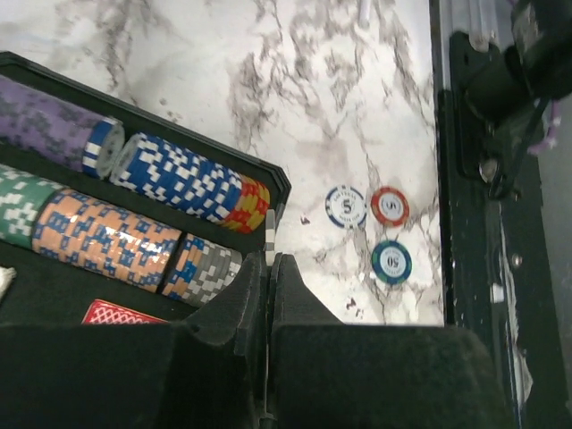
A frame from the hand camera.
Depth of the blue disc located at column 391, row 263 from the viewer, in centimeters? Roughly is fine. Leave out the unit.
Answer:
31
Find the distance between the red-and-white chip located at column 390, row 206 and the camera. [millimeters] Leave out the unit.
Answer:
330
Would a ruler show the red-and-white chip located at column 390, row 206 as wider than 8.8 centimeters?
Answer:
No
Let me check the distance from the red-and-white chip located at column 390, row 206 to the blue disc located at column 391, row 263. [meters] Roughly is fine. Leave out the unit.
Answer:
0.05
